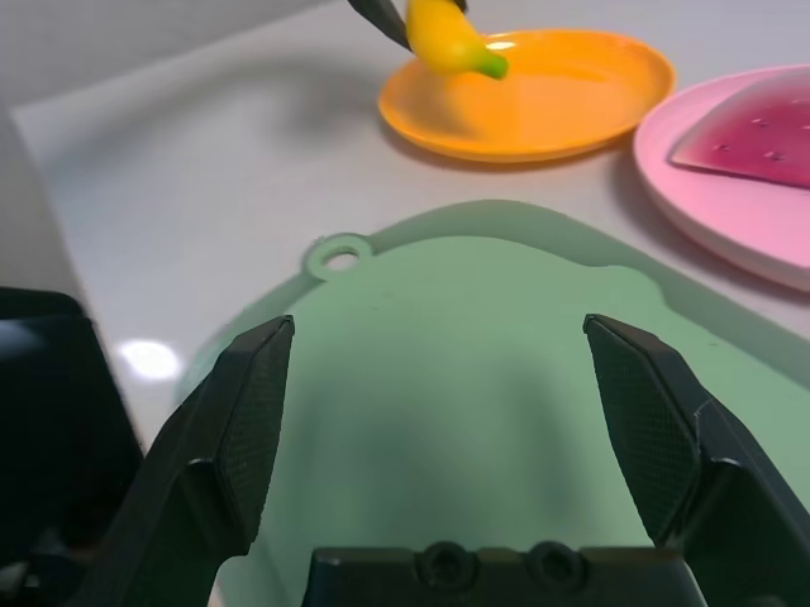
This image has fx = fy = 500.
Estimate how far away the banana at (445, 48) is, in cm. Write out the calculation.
True size ≈ 3.3 cm
Opposite edges: (428, 64), (471, 25)
Size in pixels = √((471 - 428)² + (64 - 25)²) = 58 px
Depth = focal length · true size / size in pixels = 500 · 3.3 / 58 = 28.4 cm
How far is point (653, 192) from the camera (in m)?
0.242
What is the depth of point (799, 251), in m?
0.216
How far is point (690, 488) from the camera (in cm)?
8.0
